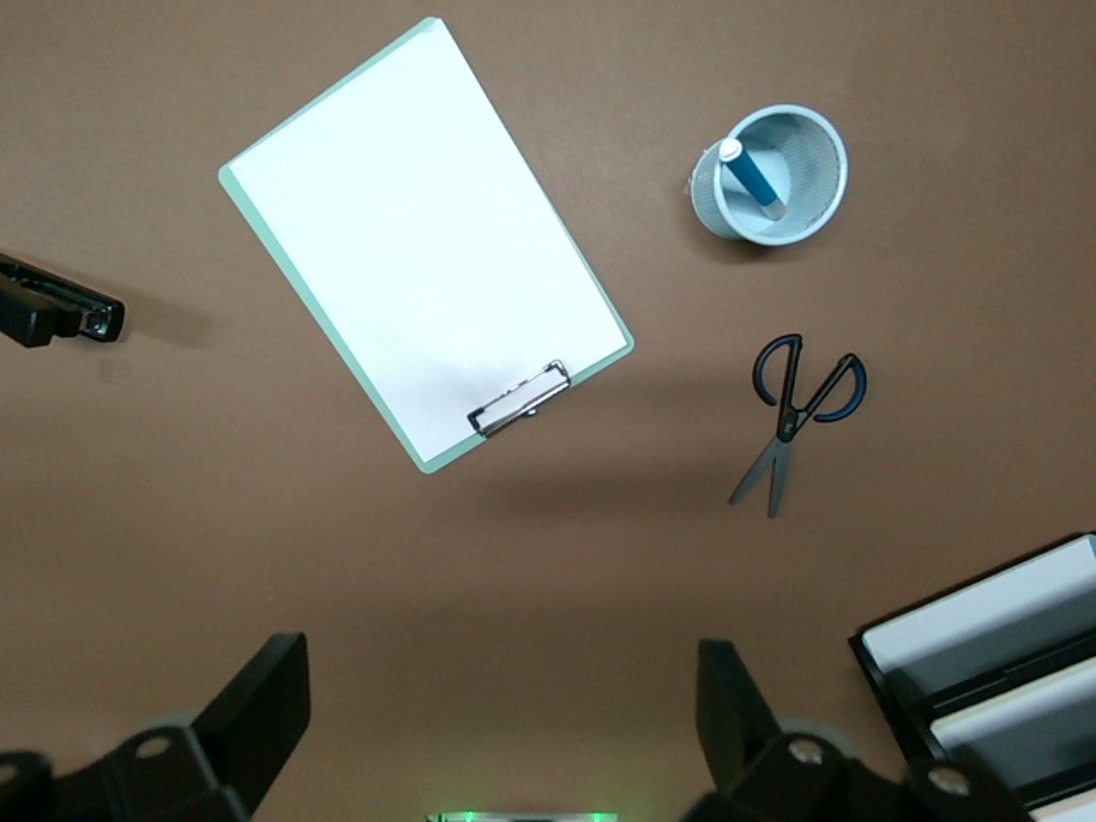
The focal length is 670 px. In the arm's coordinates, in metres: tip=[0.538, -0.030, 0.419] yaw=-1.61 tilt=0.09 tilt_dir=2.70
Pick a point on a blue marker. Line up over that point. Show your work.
Blue marker: pixel (732, 154)
Where the gripper would land: (550, 389)
Error right in the picture ≈ 0.121 m
Error up in the picture ≈ 0.170 m
Picture right, in the arm's axes = (cos(yaw), sin(yaw)) = (cos(-1.61), sin(-1.61)) = (-0.039, -0.999)
Picture up, in the arm's axes = (-sin(yaw), cos(yaw)) = (0.999, -0.039)
Move = error right × picture right + error up × picture up = 0.121 × (-0.039, -0.999) + 0.170 × (0.999, -0.039) = (0.165, -0.128) m
Target = tip + move = (0.538, -0.030) + (0.165, -0.128) = (0.703, -0.158) m
Distance to move = √(0.165² + (-0.128)²) = 0.209 m
Already lined up (within 0.02 m)? 0.209 ≥ 0.02, so no
